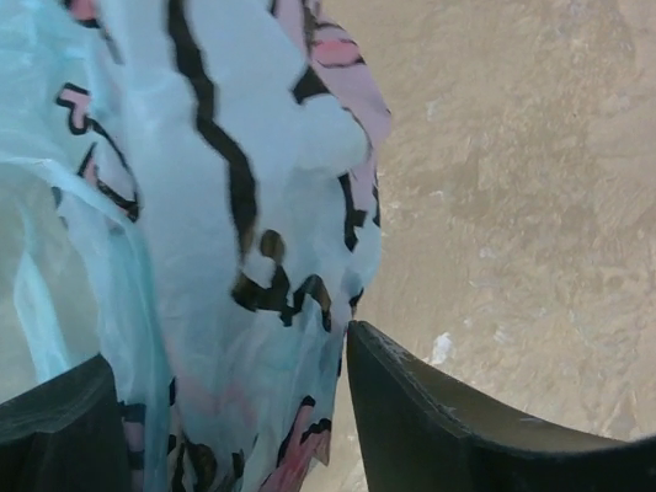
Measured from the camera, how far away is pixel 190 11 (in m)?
0.111

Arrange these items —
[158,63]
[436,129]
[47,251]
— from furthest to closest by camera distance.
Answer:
1. [436,129]
2. [47,251]
3. [158,63]

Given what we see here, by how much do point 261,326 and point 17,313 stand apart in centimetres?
17.3

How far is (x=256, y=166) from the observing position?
0.114m

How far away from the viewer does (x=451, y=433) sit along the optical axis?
7.2cm

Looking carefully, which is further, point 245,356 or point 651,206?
point 651,206

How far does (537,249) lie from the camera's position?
0.908 ft

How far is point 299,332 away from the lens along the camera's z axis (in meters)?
0.124

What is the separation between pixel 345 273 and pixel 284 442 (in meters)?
0.042

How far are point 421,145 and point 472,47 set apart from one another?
5.7 centimetres

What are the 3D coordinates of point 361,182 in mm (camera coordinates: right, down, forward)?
(8, -15, 131)

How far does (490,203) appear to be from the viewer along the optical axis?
274 mm

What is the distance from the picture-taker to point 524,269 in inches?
10.84

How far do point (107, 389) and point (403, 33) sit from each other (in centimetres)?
23.7

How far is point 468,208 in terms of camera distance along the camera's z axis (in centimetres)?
27.2

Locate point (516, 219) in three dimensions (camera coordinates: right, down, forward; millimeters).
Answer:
(92, -13, 276)

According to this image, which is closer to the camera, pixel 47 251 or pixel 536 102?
pixel 47 251

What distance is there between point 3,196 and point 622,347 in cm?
30.6

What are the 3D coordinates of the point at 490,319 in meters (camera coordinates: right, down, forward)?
(0.078, 0.036, 0.272)

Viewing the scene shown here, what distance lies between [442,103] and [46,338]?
0.727ft

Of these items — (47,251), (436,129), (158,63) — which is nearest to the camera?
(158,63)

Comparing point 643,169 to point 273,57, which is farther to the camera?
point 643,169

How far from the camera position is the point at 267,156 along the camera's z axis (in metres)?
0.115
